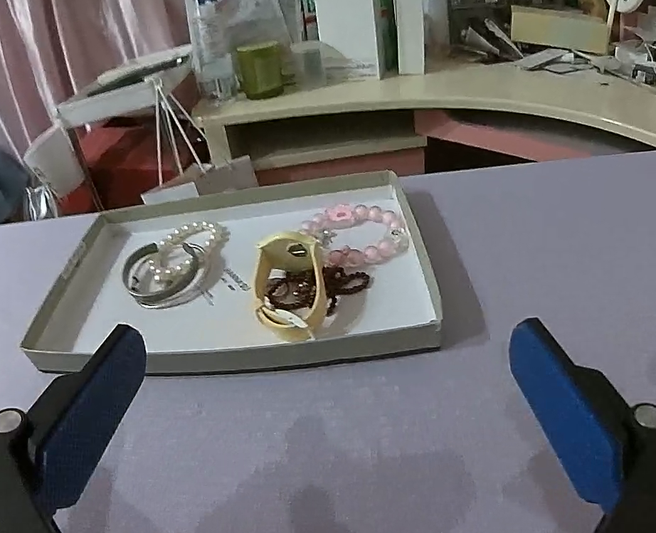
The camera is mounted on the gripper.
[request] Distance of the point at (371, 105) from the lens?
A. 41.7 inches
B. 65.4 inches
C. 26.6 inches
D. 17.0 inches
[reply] C.
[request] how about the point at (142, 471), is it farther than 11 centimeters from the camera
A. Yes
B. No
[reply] A.
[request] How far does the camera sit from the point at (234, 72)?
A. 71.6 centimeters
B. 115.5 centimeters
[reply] A.
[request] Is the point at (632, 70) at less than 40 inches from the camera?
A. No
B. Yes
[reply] B.
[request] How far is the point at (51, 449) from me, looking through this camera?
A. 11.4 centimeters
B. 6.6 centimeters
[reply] B.
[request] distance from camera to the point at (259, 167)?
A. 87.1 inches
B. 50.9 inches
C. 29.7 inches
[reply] C.
